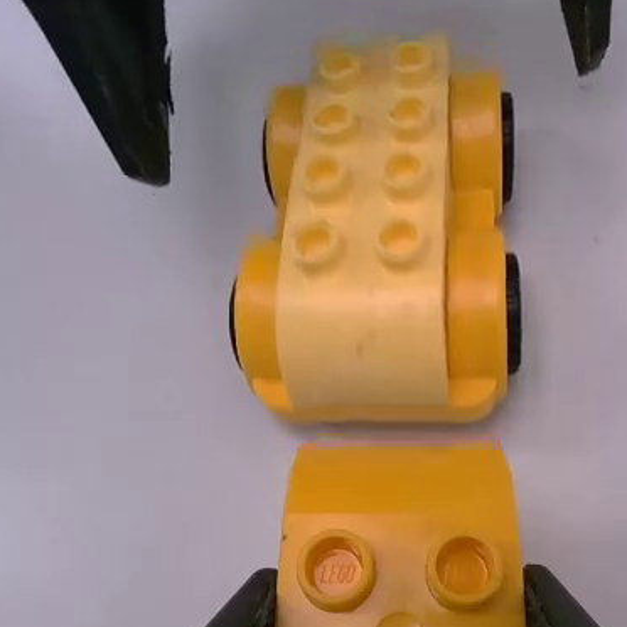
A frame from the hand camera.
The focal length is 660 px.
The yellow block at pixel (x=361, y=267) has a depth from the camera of 12.4cm.
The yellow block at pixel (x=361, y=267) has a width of 3.2cm.
